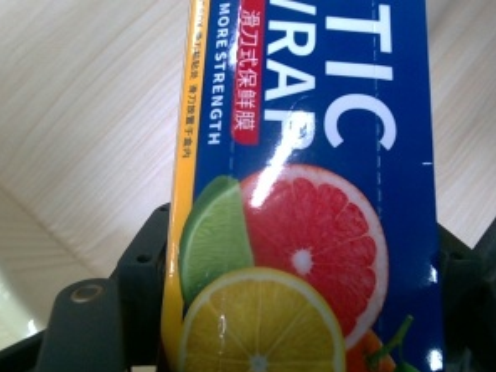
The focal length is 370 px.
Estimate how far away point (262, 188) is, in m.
0.075
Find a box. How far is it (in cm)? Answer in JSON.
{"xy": [300, 309], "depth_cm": 7.0}
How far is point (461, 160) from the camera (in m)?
0.336
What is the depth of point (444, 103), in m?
0.339
